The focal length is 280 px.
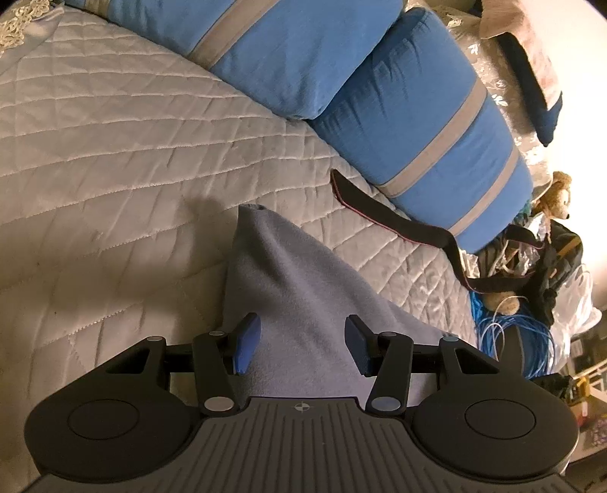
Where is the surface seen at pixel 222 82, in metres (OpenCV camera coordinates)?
(-0.112, -0.249, 0.339)

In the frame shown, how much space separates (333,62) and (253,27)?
128 mm

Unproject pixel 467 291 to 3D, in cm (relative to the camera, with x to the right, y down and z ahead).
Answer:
(45.0, 9.7, 66.4)

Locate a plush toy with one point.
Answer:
(554, 197)

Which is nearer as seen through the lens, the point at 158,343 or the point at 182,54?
the point at 158,343

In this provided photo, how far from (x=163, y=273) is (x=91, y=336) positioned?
71 mm

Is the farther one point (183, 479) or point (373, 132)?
point (373, 132)

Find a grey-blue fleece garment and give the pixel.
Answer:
[300,288]

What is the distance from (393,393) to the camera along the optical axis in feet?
0.211

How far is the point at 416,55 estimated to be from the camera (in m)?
0.345

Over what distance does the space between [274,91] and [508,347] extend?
2.857 feet

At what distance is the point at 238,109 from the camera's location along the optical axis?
0.337 meters

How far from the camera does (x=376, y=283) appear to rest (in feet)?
1.277

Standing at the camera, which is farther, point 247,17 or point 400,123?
point 400,123

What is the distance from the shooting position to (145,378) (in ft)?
0.213

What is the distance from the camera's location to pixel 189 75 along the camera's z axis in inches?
11.88

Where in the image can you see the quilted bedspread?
(114, 171)

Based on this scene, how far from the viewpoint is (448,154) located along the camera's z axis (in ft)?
1.528

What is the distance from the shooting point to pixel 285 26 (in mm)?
285

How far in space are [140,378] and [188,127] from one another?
0.910ft
